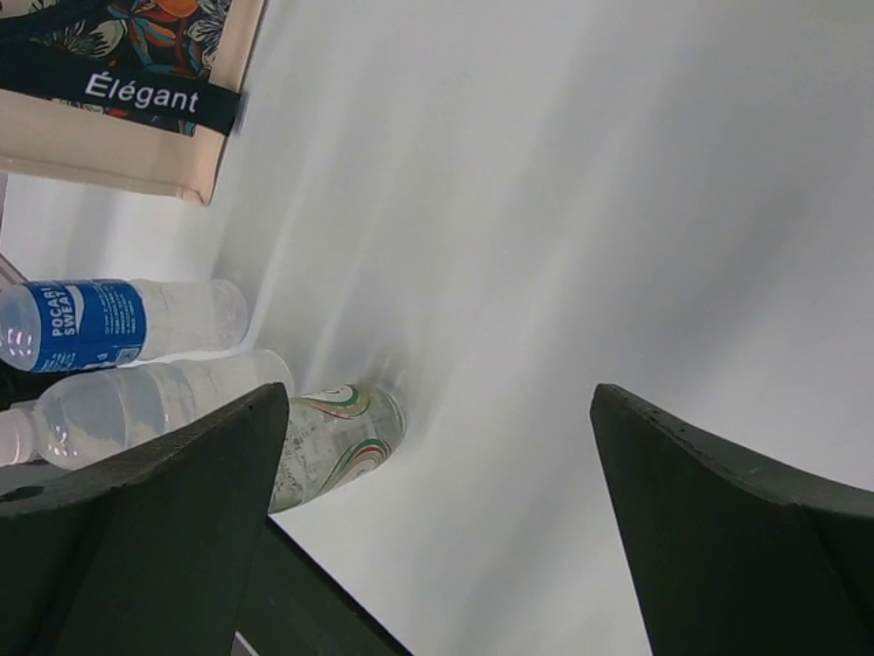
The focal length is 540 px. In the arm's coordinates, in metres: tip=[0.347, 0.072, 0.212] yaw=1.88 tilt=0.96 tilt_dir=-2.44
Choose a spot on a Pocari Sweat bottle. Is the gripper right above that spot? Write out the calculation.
Pocari Sweat bottle: pixel (59, 324)
Going straight down, the gripper lands at: (599, 350)
Gap right in the image: about -0.311 m
Gap up in the image: about 0.015 m
Image right, in the arm's axes = (cos(yaw), sin(yaw)) = (cos(1.88), sin(1.88)) = (-0.304, 0.953)
Image up, in the arm's axes = (-sin(yaw), cos(yaw)) = (-0.953, -0.304)
Move = gap right * image right + gap up * image up = -0.311 * (-0.304, 0.953) + 0.015 * (-0.953, -0.304) = (0.080, -0.301) m
Goal = tip + move = (0.347, 0.072) + (0.080, -0.301) = (0.427, -0.229) m
Distance to move = sqrt(0.080^2 + (-0.301)^2) = 0.311 m
Lined up (within 0.02 m)? 0.311 >= 0.02, so no
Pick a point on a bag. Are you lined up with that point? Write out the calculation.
Bag: pixel (119, 96)
Going straight down, the gripper lands at: (599, 350)
Gap right in the image: about -0.328 m
Gap up in the image: about 0.183 m
Image right, in the arm's axes = (cos(yaw), sin(yaw)) = (cos(1.88), sin(1.88)) = (-0.304, 0.953)
Image up, in the arm's axes = (-sin(yaw), cos(yaw)) = (-0.953, -0.304)
Move = gap right * image right + gap up * image up = -0.328 * (-0.304, 0.953) + 0.183 * (-0.953, -0.304) = (-0.075, -0.368) m
Goal = tip + move = (0.347, 0.072) + (-0.075, -0.368) = (0.272, -0.296) m
Distance to move = sqrt((-0.075)^2 + (-0.368)^2) = 0.376 m
Lined up (within 0.02 m)? 0.376 >= 0.02, so no
